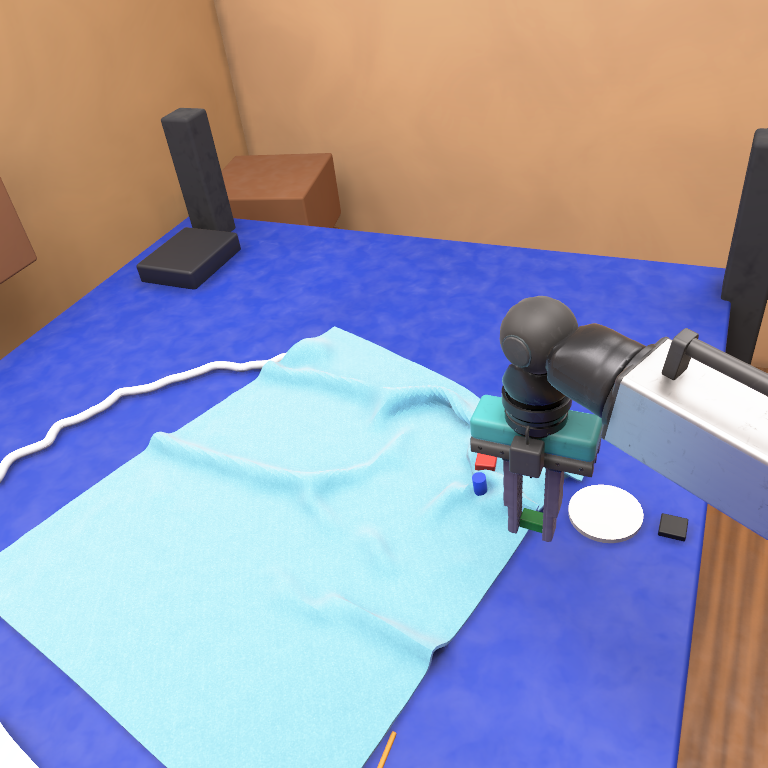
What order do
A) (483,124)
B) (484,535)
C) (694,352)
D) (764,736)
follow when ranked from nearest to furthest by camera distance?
(694,352)
(484,535)
(764,736)
(483,124)

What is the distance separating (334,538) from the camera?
1023 mm

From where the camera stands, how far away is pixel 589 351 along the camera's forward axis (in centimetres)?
61.8

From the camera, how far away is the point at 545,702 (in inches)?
32.03

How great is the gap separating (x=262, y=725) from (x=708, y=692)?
1171 mm

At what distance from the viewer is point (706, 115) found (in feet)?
6.59

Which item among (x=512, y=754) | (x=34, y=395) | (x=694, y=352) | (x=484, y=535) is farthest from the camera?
(x=34, y=395)

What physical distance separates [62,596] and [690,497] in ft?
2.91

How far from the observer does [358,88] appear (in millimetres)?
2371

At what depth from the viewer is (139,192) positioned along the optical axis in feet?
7.30

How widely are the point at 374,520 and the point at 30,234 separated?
1377mm

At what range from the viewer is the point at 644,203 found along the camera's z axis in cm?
222.6

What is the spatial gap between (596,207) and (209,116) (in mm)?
1328

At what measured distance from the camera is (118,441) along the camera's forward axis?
1.25 metres

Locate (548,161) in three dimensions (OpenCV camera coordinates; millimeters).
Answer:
(516, -697, 2266)

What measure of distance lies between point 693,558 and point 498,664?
0.984 feet

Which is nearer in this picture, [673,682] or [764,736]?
[673,682]

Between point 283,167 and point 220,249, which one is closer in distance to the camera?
point 220,249

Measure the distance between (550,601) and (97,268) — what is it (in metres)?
1.72

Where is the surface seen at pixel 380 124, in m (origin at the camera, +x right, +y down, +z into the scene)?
(-0.012, -0.868, 2.418)

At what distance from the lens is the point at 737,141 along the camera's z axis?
2.02 m

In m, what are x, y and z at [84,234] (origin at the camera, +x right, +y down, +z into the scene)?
(-0.852, -0.425, 2.056)

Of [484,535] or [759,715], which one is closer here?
[484,535]
